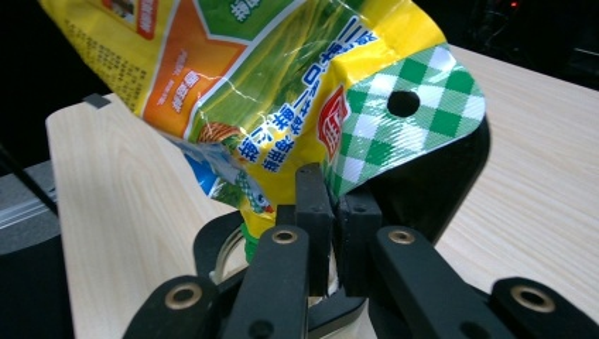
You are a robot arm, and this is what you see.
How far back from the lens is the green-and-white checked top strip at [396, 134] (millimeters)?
roughly 80 millimeters

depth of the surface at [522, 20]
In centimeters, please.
roughly 152.3 centimeters

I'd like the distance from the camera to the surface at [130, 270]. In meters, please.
roughly 0.234 meters

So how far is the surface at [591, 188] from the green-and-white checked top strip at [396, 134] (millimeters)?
roughly 305 millimeters

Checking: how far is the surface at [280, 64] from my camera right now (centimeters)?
roughly 12.4 centimeters

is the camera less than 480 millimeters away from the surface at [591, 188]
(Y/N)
Y

